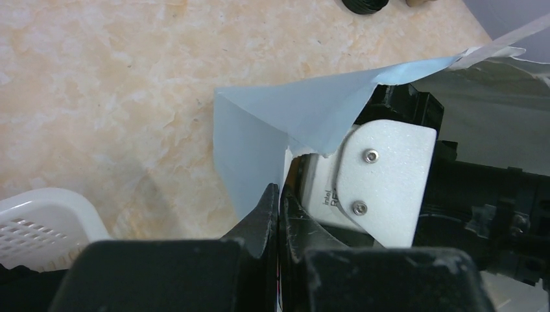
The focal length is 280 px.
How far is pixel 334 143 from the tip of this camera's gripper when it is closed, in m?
0.06

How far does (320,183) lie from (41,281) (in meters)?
0.27

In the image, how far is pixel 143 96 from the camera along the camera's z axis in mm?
358

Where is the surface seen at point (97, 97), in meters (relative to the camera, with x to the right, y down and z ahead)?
(-0.224, -0.072, 0.341)

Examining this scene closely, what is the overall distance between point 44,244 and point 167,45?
10.76 inches

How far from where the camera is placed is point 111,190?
32.3 cm

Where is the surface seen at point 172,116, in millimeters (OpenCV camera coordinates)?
(-139, -52, 363)

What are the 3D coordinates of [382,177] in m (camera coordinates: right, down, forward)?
(0.038, 0.008, 0.104)

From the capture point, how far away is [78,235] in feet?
0.92

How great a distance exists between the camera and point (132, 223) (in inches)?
12.65

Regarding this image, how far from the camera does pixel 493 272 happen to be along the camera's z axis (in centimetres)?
14.0

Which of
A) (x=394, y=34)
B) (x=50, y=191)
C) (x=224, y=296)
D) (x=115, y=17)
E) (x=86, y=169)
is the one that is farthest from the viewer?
(x=394, y=34)

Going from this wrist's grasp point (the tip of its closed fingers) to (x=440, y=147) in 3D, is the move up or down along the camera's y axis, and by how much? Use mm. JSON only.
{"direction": "up", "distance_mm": 24}

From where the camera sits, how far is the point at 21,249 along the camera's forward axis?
0.26 metres

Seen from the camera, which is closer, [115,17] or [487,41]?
[115,17]

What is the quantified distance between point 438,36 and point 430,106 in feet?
1.70

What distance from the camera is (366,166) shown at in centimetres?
10.4

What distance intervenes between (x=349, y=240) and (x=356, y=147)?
0.121 feet

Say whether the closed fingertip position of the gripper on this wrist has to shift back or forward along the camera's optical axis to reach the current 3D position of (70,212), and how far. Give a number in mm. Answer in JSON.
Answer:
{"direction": "forward", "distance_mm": 74}

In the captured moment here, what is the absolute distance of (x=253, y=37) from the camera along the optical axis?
42.4cm

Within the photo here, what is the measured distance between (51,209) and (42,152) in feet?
0.43

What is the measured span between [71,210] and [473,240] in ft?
0.91

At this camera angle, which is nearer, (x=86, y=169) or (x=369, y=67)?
(x=86, y=169)

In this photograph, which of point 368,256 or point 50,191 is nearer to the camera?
point 368,256

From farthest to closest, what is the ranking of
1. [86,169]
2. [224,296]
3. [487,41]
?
[487,41] > [86,169] > [224,296]

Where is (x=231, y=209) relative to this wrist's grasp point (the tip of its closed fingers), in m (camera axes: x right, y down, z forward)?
(-0.062, 0.049, 0.208)

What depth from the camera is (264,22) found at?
17.20 inches
